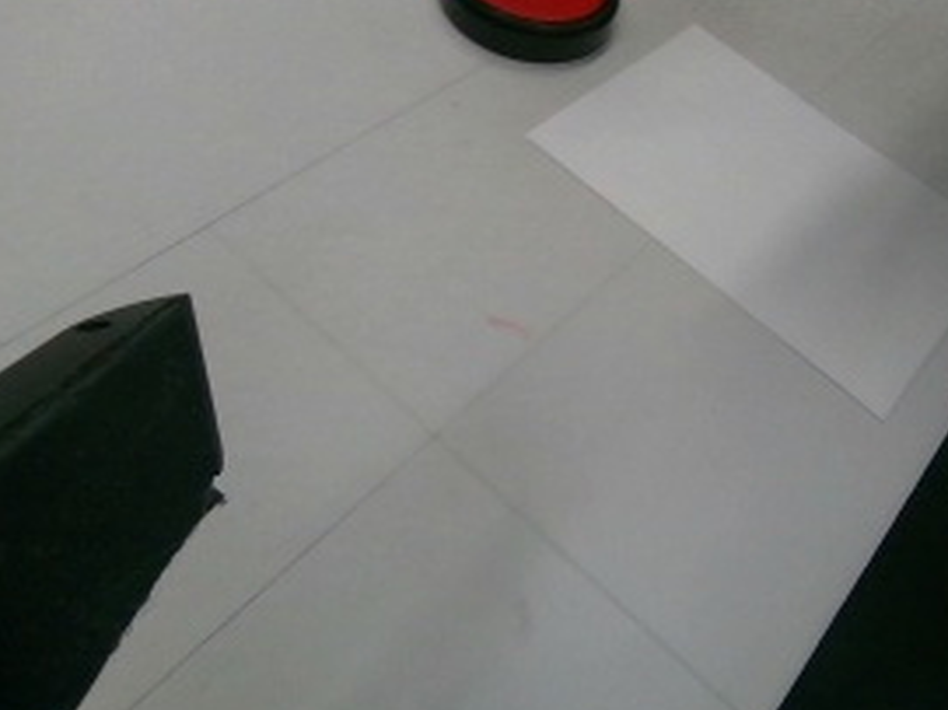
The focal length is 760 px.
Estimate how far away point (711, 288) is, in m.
0.244
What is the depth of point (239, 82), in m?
0.247
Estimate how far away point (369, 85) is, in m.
0.258
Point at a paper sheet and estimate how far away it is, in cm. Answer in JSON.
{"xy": [767, 201], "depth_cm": 26.8}
